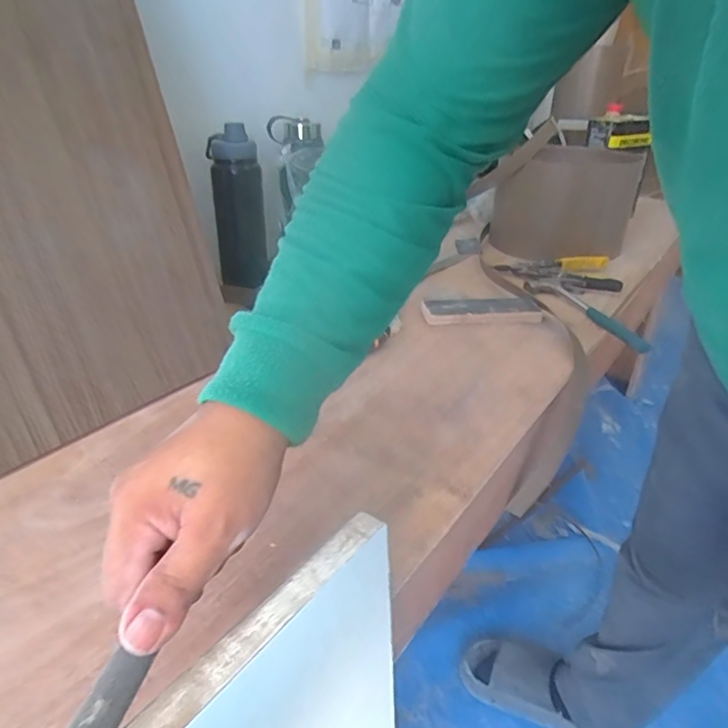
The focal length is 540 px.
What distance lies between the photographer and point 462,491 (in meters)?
0.489

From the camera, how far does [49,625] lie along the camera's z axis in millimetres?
363

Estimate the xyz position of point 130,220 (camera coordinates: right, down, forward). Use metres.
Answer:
(-0.249, -0.153, 0.571)

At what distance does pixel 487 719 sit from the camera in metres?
0.909

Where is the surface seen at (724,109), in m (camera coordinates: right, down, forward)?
(0.137, -0.097, 0.204)

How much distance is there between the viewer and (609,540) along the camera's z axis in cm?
123.8

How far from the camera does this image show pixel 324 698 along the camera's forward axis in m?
0.295

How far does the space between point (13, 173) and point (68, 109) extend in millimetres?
91

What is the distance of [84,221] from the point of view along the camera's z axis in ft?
1.749

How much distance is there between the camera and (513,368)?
2.270 ft

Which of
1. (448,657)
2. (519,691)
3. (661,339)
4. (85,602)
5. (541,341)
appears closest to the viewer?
(85,602)

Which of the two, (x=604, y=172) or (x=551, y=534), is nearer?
(x=604, y=172)

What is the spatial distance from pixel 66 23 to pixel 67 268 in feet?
0.756

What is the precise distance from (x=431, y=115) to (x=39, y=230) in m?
0.389

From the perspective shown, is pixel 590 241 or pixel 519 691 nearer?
pixel 519 691

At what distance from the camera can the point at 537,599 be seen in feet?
3.639

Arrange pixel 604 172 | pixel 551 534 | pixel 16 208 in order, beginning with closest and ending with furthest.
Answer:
pixel 16 208 → pixel 604 172 → pixel 551 534

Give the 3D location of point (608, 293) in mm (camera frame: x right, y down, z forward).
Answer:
(432, -125, 948)

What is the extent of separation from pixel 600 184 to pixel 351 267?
0.984 meters

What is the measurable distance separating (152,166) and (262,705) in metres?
0.533

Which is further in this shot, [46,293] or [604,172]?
[604,172]

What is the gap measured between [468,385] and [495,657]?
1.986 ft

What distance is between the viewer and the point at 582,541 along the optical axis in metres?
1.237
